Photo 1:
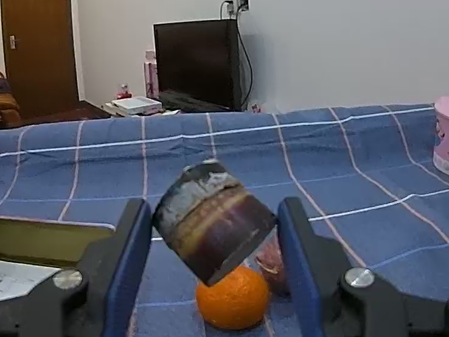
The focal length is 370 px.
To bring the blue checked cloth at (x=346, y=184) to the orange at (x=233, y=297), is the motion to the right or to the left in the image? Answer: left
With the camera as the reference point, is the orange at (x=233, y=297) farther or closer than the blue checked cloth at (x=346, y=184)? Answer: closer
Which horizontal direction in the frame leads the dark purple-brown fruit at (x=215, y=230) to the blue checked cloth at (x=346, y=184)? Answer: right
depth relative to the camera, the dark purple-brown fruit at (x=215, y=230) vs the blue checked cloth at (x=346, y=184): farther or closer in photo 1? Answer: closer
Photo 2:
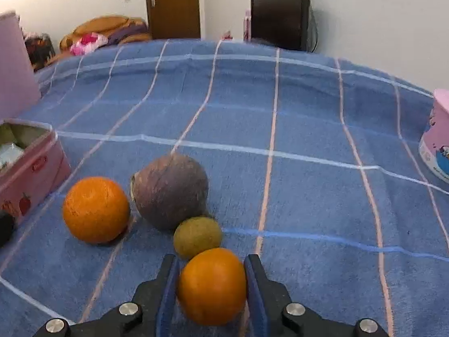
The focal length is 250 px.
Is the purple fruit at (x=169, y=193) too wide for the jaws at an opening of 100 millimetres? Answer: no
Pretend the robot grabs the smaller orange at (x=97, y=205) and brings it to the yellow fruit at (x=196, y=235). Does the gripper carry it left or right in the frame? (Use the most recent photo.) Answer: right
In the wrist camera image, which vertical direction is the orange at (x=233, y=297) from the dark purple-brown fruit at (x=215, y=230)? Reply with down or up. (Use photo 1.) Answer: down
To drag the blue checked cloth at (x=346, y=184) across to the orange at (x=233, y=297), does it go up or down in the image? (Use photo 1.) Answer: down
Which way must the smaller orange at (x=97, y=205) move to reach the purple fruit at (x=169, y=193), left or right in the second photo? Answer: right
